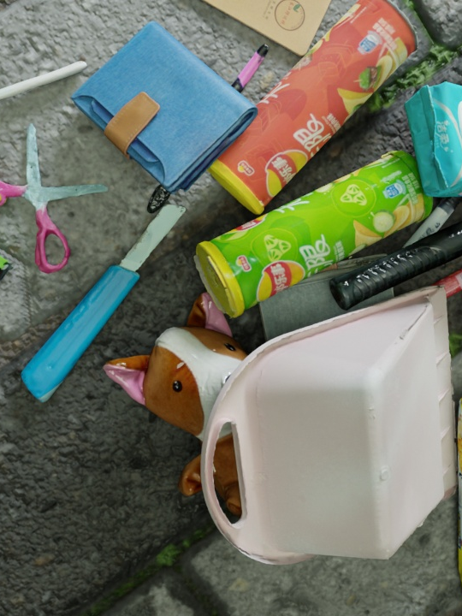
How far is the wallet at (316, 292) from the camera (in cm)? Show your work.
Edges: (264, 332), (392, 289)
Real size ≈ 13.0 cm
Apparent size = √((392 − 264)² + (332 − 289)²) = 135 px
Focal length ≈ 790 px
Depth = focal length × real size / apparent size = 790 × 13.0 / 135 = 76.1 cm
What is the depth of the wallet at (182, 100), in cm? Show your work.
Edges: (112, 56), (220, 154)
Real size ≈ 12.5 cm
Apparent size = √((220 − 112)² + (154 − 56)²) = 146 px
Depth = focal length × real size / apparent size = 790 × 12.5 / 146 = 67.6 cm
